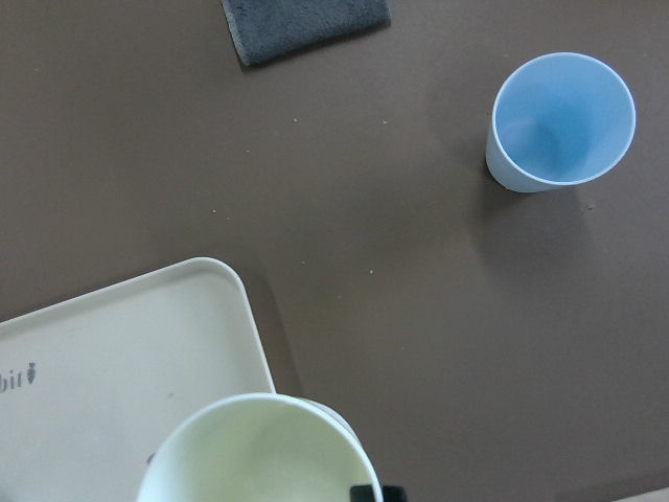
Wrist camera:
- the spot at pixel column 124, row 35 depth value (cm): 40.1
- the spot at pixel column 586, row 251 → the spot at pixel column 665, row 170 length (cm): 7.9
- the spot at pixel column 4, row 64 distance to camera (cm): 41.4
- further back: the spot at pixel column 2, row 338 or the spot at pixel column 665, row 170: spot at pixel column 2, row 338
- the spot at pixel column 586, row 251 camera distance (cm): 34.3
